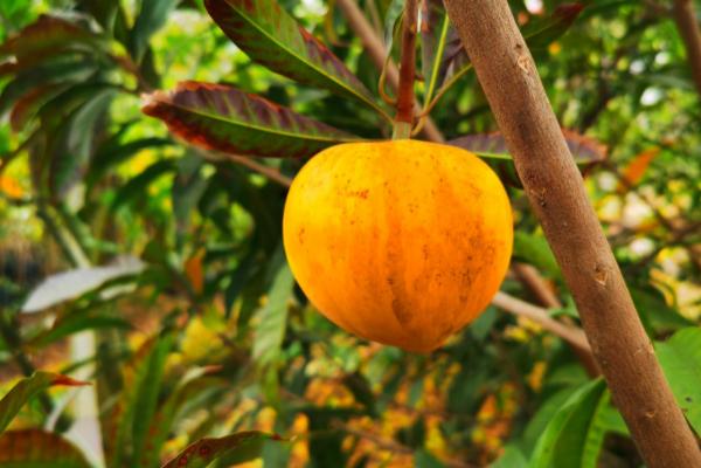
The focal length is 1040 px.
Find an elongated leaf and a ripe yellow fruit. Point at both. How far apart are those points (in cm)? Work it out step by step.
Elongated leaf: pixel (238, 123), depth ≈ 40.6 cm
Ripe yellow fruit: pixel (397, 239), depth ≈ 36.3 cm
Difference across the image ≈ 7.5 cm
Depth difference = 40.6 − 36.3 = 4.3 cm
Straight-line distance = √(difference across the image² + depth difference²) = √(7.5² + 4.3²) = 8.6 cm
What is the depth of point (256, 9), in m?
0.377
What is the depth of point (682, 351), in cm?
42.5
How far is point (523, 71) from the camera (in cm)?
32.6
